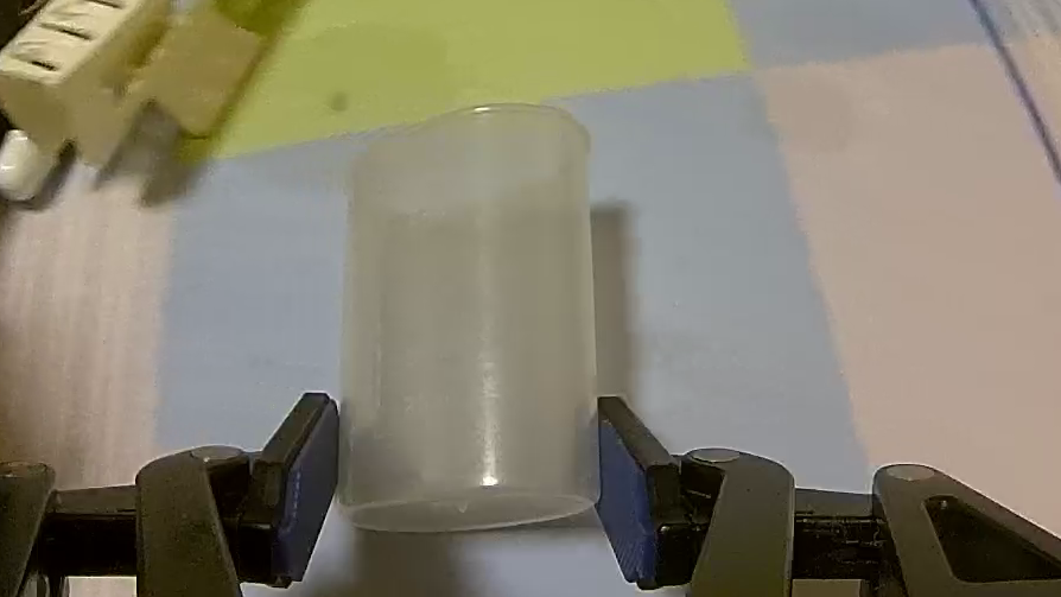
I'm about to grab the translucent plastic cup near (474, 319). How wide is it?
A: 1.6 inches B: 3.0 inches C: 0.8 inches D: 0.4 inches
A
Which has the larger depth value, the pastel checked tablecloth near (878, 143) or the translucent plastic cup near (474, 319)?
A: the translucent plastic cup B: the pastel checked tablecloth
B
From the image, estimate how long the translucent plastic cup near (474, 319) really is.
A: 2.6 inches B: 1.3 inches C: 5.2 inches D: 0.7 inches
A
